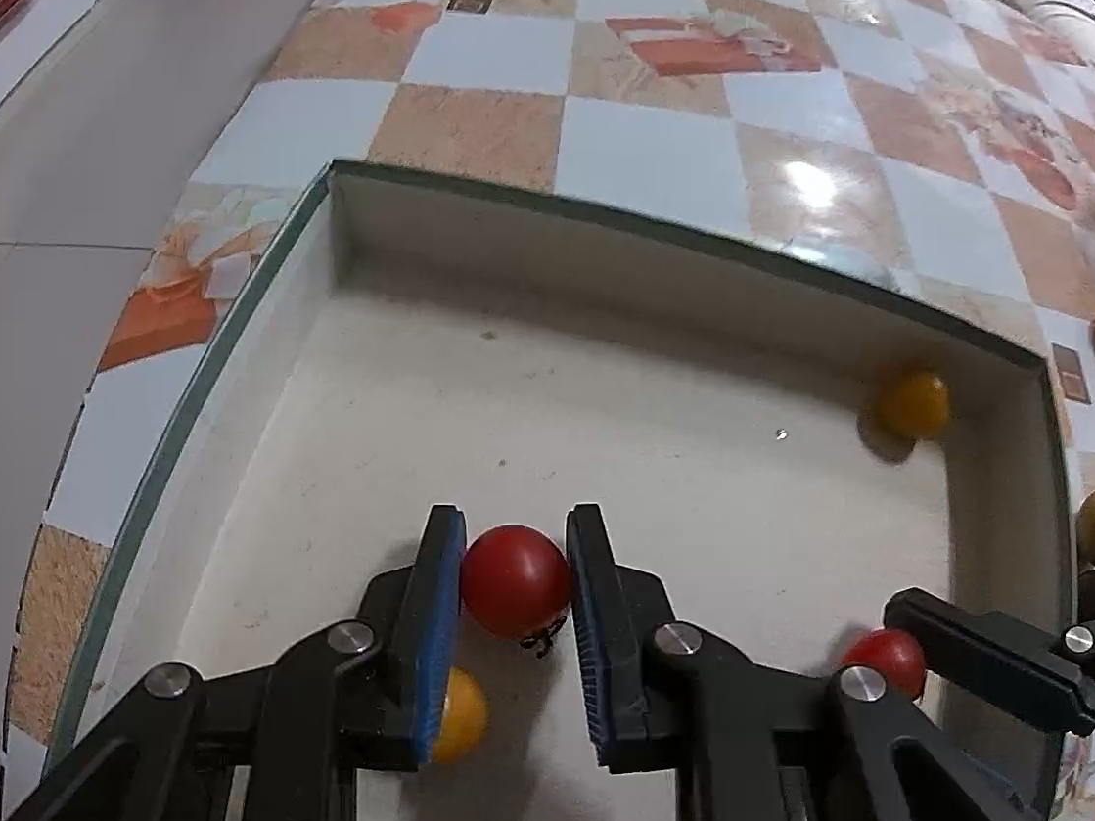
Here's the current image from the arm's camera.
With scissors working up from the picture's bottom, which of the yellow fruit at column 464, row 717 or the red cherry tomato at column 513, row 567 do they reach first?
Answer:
The yellow fruit
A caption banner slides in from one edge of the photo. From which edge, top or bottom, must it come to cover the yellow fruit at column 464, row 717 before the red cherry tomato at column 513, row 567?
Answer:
Bottom
